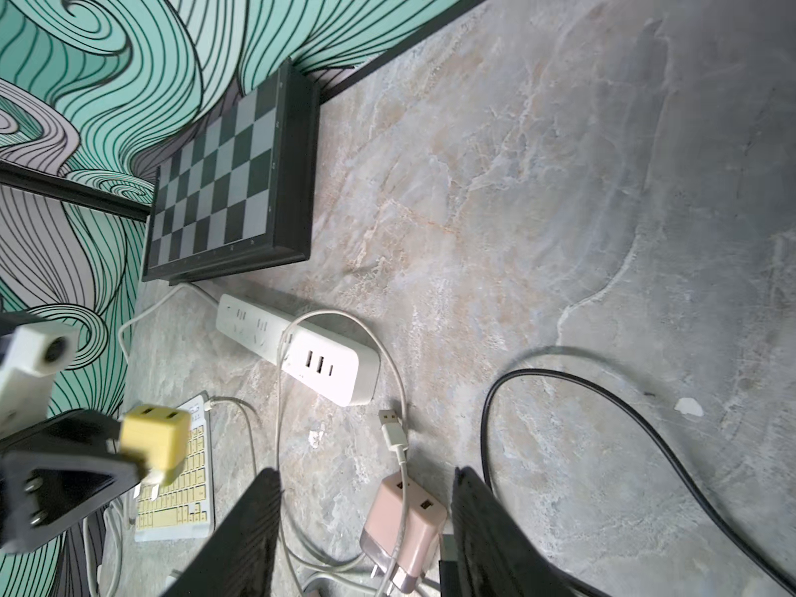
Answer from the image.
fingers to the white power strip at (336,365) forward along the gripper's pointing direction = 14.2 centimeters.
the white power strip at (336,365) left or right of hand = Left.
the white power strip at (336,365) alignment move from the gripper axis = Left by 1.9 centimeters, then down by 7.0 centimeters.
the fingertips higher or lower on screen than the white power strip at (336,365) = Lower.
